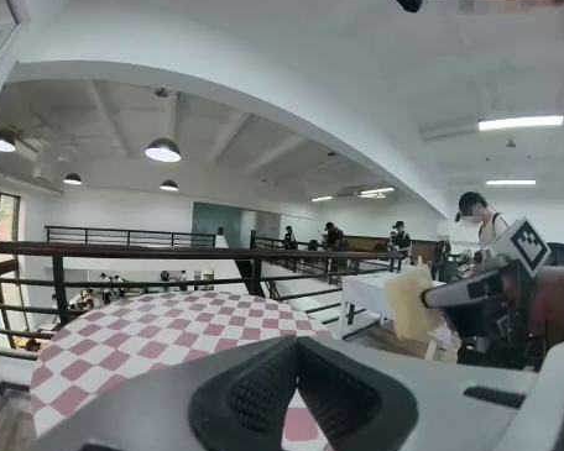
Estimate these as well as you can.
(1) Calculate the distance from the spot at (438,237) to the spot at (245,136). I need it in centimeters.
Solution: That's roughly 597.8 centimeters.
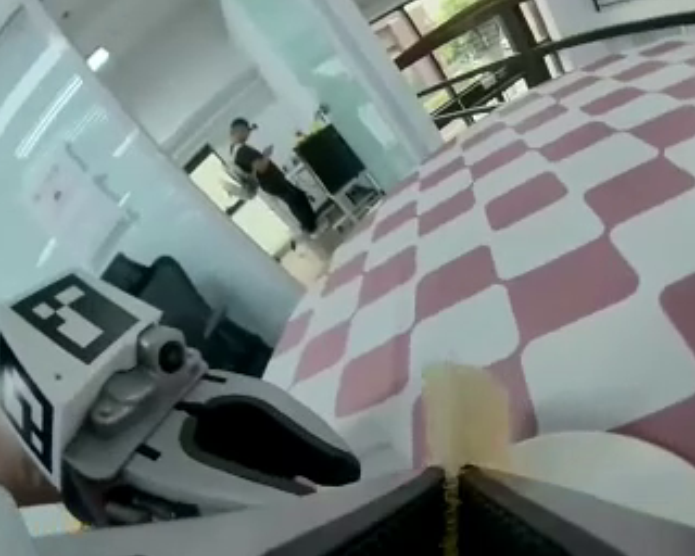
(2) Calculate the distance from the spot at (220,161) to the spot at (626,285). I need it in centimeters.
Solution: That's roughly 382.8 centimeters.
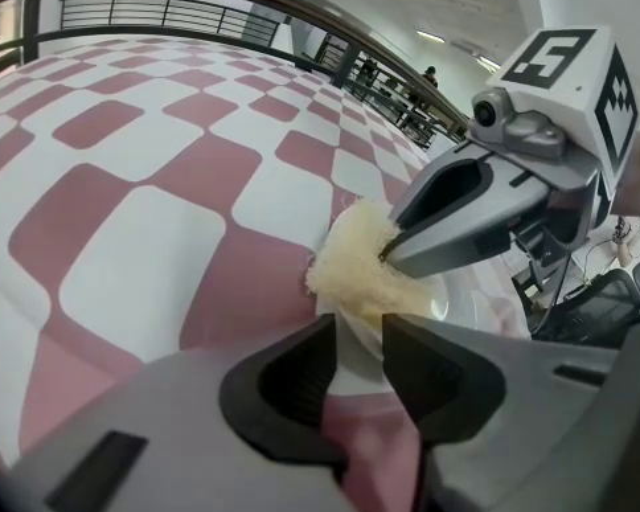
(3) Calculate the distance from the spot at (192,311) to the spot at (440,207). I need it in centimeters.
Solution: That's roughly 16.8 centimeters.
